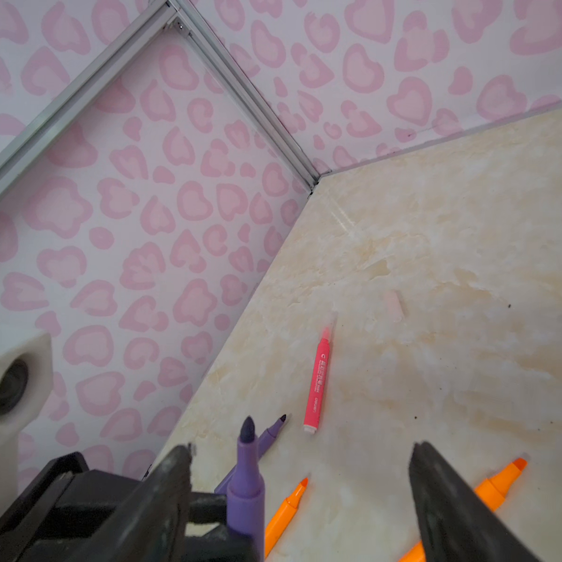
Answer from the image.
**Suppose the pink pen at (321, 361) were placed in the purple pen at (246, 484)'s spot. Would it appear larger in the camera image than it does now?**
Yes

**In top-left-origin pixel coordinates, would checking whether the y of the pink pen at (321, 361) exceeds the y of the orange pen at (287, 510) return true?**
No

